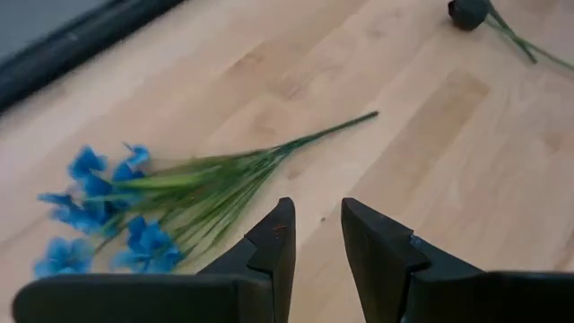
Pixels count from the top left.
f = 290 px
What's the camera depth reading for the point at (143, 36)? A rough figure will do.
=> 34 cm.
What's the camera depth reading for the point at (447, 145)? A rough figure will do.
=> 32 cm.
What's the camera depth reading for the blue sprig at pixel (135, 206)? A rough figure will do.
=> 26 cm.
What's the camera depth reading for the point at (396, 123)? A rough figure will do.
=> 32 cm.
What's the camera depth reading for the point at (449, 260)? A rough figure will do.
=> 6 cm.
